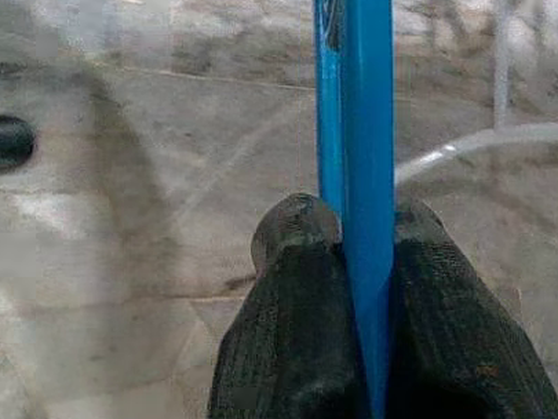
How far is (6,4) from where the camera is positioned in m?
0.66

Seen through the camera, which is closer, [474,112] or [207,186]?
[207,186]

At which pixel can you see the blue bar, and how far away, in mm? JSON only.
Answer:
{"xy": [360, 88], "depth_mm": 63}

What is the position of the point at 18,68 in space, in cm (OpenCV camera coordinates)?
(-30.6, -16.6, 66.4)

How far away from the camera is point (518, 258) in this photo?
908 millimetres

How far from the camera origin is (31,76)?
0.67m

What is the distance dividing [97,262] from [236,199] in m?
0.19

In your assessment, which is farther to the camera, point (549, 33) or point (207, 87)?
point (549, 33)

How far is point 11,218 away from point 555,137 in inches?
26.71

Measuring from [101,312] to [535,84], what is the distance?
29.52 inches

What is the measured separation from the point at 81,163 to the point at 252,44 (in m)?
0.27

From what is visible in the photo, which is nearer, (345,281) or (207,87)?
(345,281)

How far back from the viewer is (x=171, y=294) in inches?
29.11

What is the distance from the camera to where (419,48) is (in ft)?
2.71

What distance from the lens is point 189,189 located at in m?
0.73

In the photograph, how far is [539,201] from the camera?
912 mm

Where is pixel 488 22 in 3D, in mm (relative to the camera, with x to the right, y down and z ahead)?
(330, -294, 860)

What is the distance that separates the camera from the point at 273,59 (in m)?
0.76
